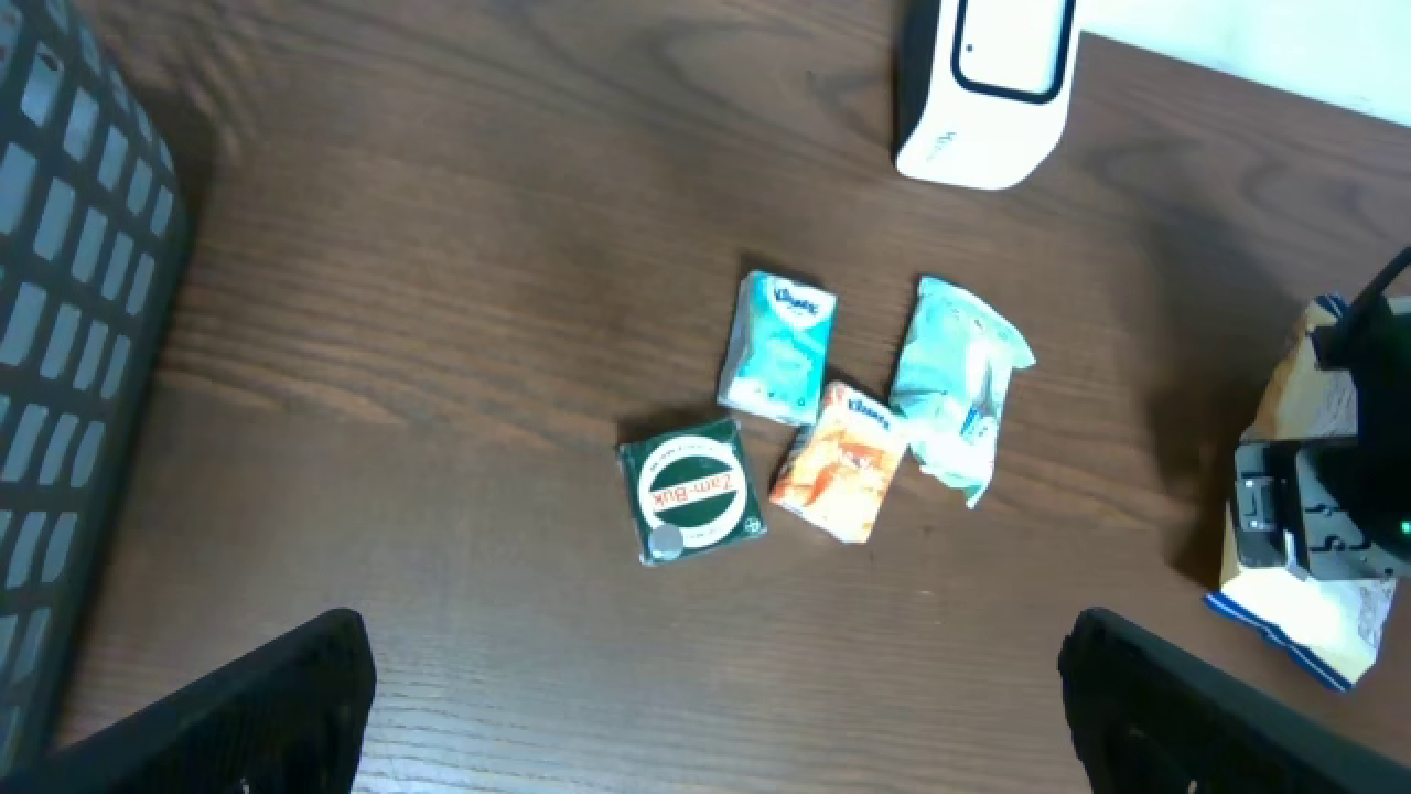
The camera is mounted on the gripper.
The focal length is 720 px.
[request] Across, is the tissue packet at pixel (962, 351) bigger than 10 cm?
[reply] no
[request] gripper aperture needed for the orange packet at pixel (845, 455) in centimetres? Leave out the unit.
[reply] 5.3
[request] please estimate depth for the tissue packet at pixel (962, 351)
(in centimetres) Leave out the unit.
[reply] 40.0
